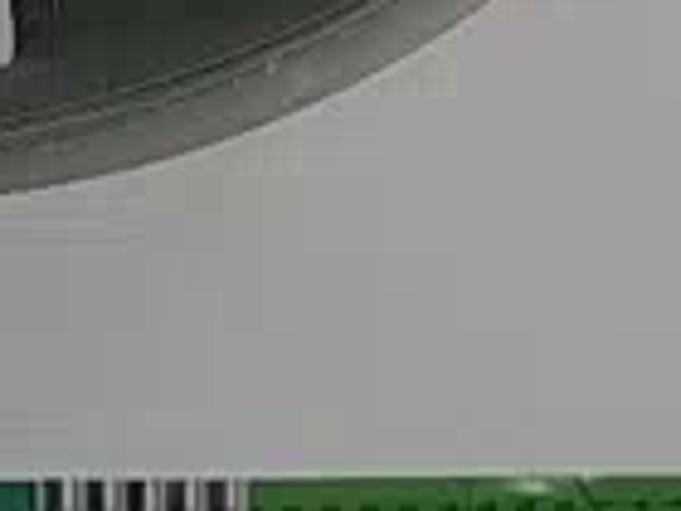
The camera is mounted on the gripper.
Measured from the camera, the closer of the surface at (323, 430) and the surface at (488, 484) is the surface at (323, 430).
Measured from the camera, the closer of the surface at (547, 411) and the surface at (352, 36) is the surface at (352, 36).
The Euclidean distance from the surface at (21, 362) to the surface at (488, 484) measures 107.7 centimetres.
